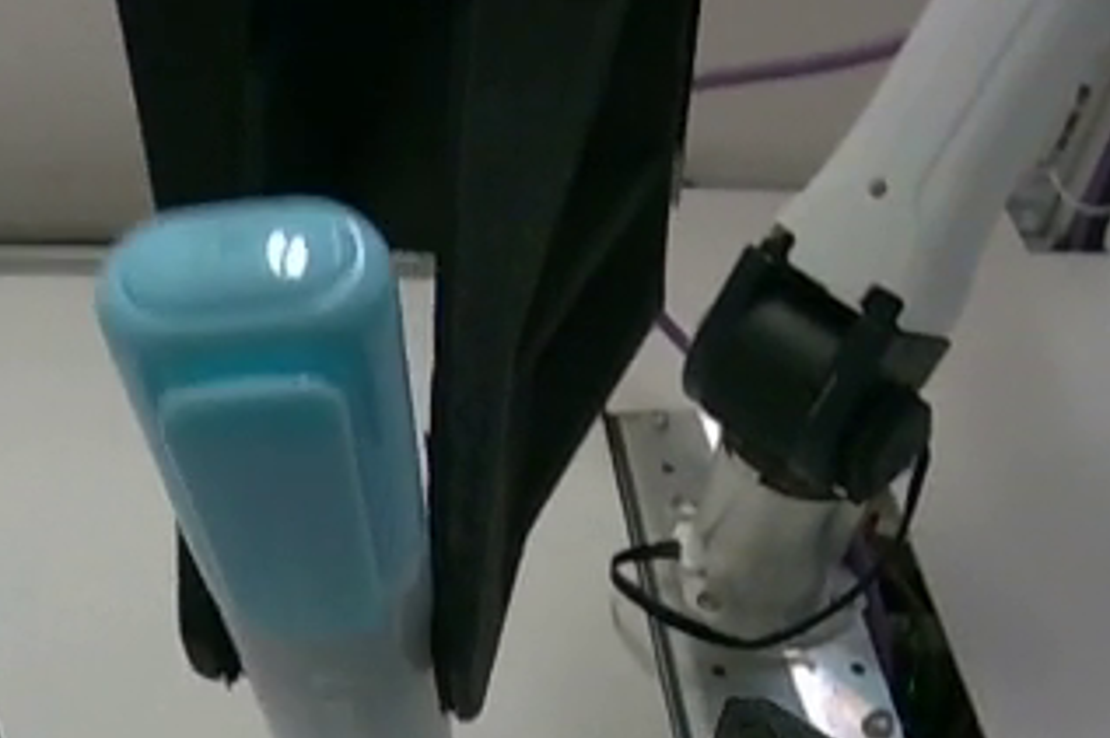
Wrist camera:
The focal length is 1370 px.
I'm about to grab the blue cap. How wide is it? Approximately 2cm.
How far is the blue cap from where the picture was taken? Approximately 10cm.
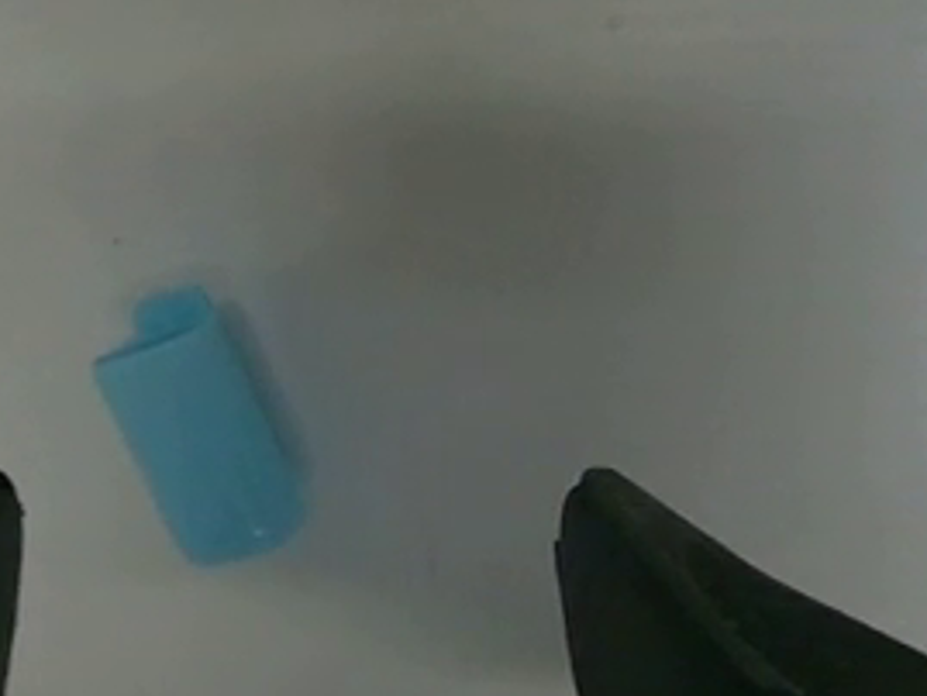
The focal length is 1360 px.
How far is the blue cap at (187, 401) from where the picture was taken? Approximately 22cm.
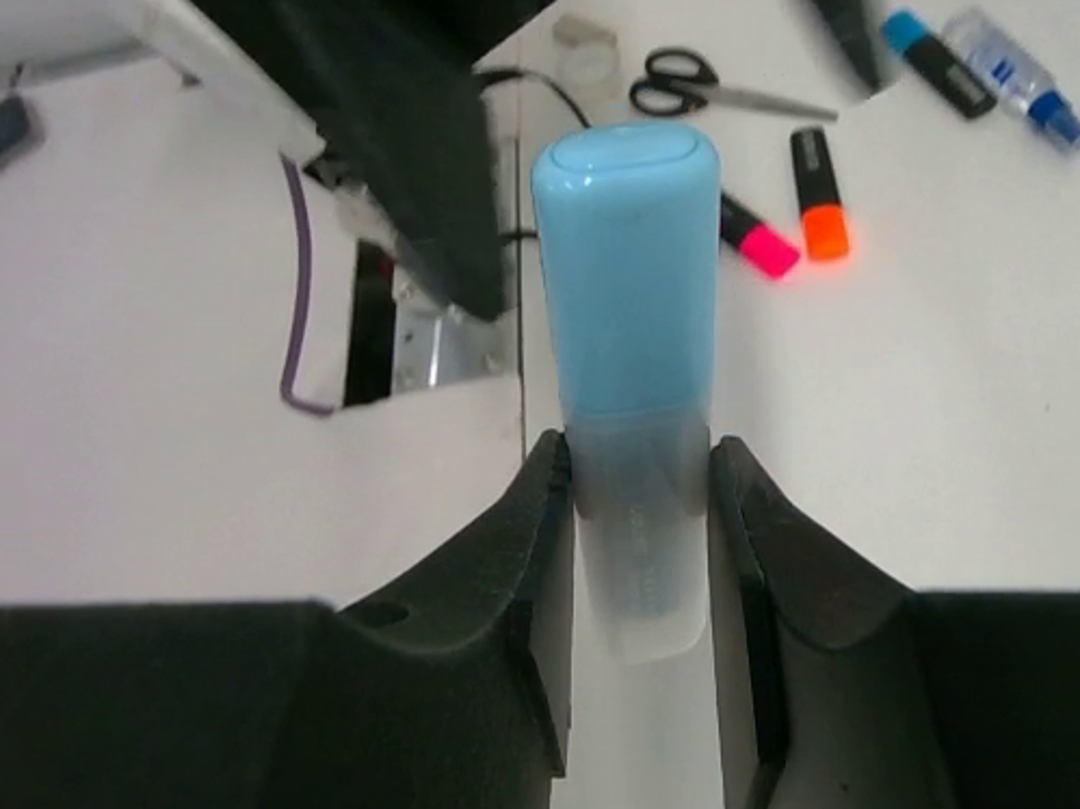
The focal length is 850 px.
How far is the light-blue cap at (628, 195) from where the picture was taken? Approximately 11cm.
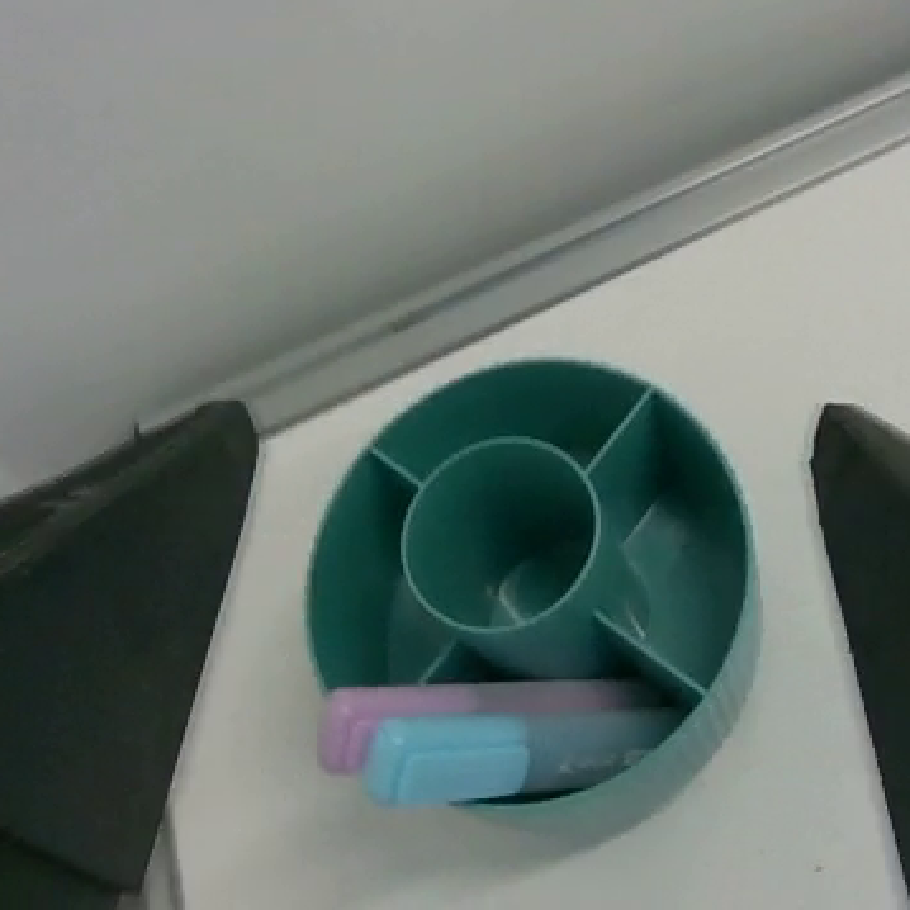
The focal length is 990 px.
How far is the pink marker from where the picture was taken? Approximately 27cm.
